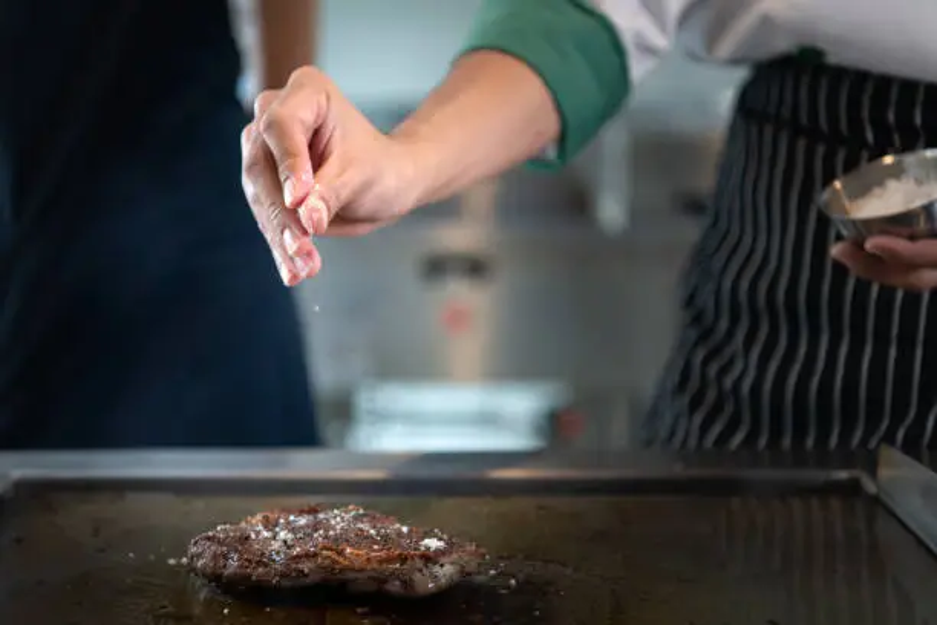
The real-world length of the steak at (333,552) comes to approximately 20 centimetres.
